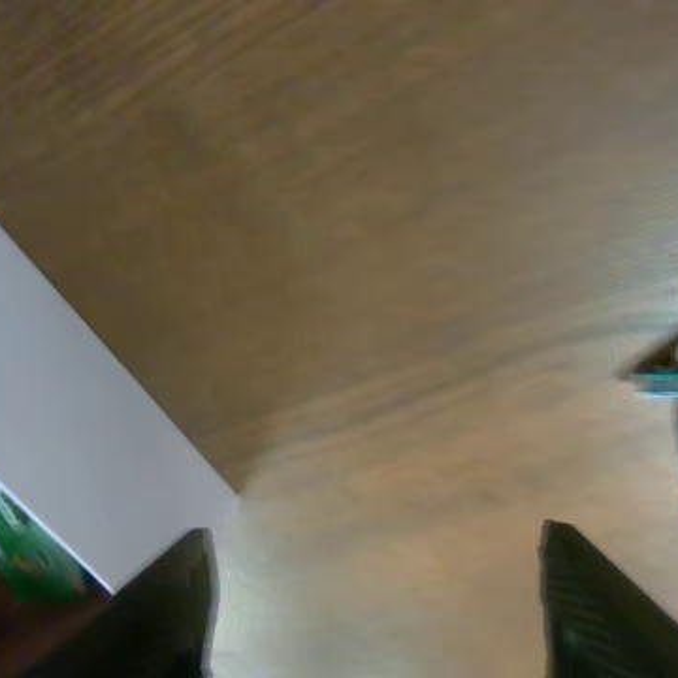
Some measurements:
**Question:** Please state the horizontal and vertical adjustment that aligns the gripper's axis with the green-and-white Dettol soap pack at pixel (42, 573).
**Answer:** Move 16.6 cm left and 17.0 cm down.

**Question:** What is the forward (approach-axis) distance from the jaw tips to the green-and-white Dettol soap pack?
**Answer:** The green-and-white Dettol soap pack is 16.1 cm ahead.

